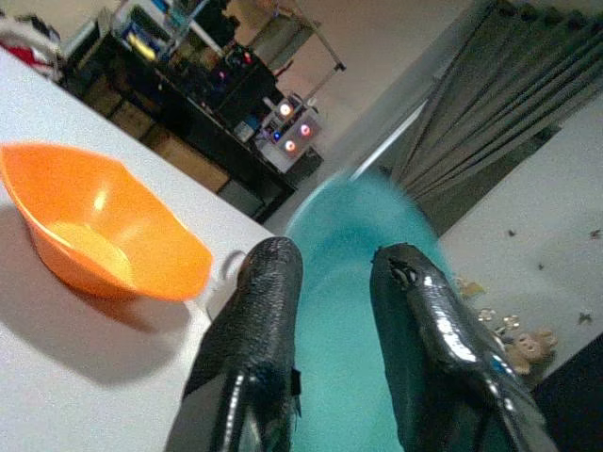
Operator: Locate an orange bowl and estimate the distance from the camera (centimeters).
Robot: (99,232), 37.1 cm
